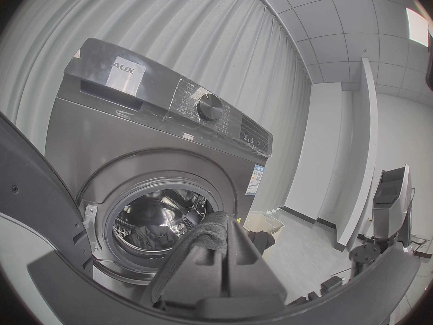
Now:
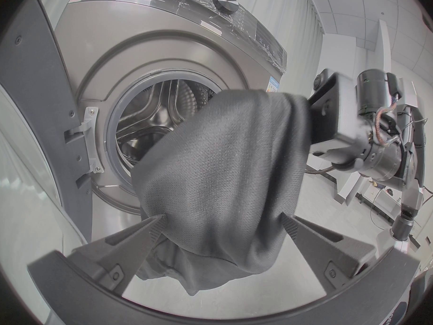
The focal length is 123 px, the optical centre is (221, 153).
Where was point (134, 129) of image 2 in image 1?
hidden
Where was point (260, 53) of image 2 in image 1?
[244, 148]
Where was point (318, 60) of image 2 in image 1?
[307, 111]
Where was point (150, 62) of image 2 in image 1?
[140, 175]
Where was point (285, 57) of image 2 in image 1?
[270, 142]
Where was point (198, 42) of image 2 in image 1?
[184, 154]
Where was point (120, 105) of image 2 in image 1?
[116, 209]
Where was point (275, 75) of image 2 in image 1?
[260, 162]
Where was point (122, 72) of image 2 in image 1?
[116, 183]
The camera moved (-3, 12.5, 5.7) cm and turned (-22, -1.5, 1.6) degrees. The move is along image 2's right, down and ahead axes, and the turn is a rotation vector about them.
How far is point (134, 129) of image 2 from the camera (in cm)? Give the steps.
Same point in image 1: hidden, so can't triangulate
Depth by eye ≈ 44.1 cm
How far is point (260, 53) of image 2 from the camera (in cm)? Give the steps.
Same point in image 1: (244, 148)
Lens distortion: too large to triangulate
Depth by eye ≈ 26.7 cm
